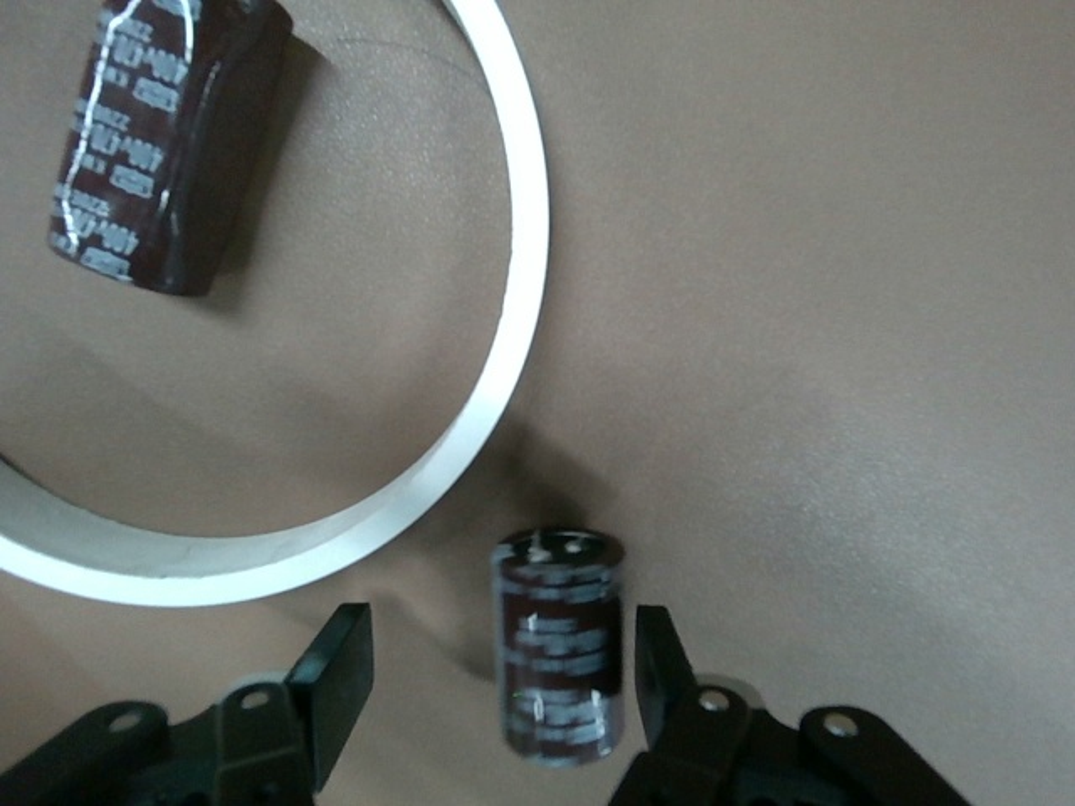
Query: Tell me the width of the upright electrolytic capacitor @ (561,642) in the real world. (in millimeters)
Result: 29mm
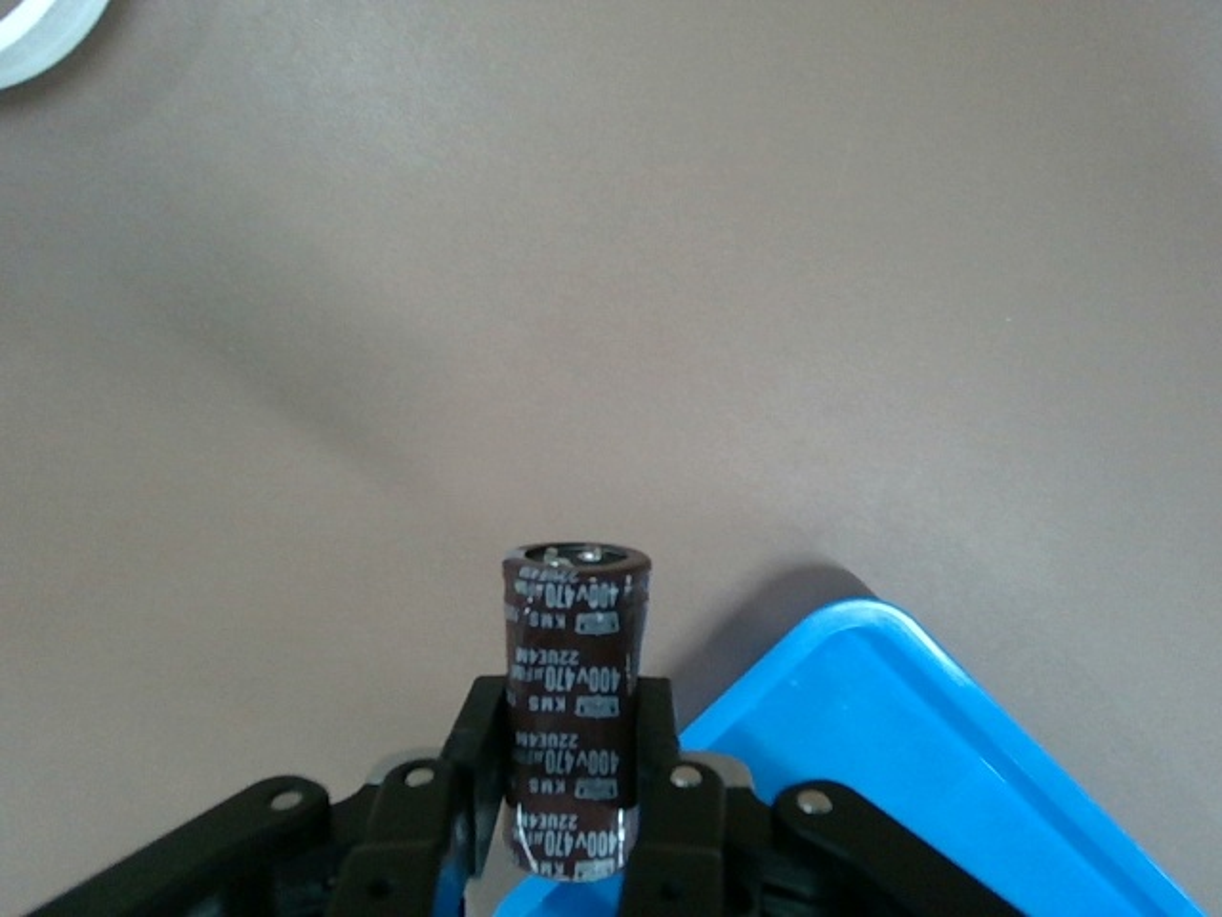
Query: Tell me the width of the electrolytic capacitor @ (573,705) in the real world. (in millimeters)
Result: 25mm
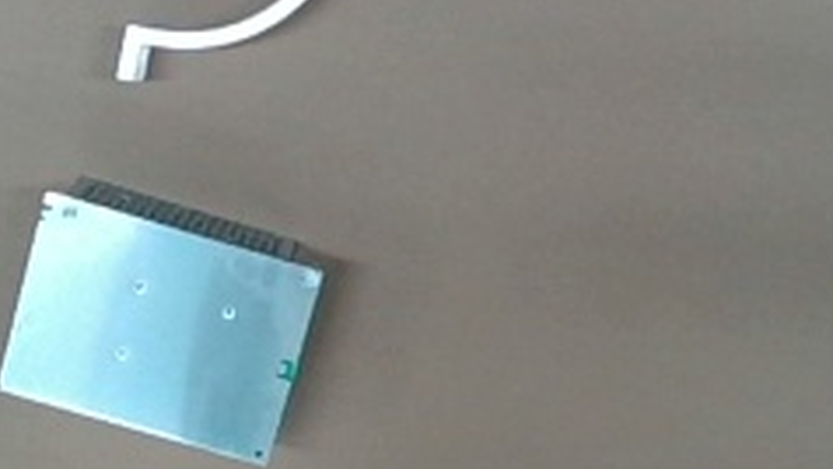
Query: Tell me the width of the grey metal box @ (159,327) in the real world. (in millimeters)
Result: 132mm
